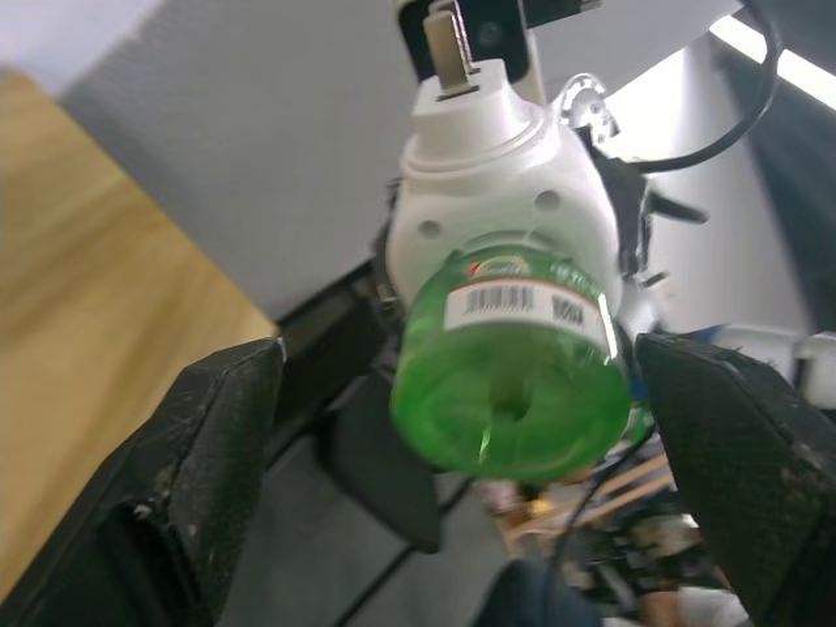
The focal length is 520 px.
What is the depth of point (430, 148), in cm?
11.1
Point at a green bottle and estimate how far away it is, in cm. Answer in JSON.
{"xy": [512, 391], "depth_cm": 9.5}
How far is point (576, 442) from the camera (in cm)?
9.8
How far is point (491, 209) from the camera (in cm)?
11.2
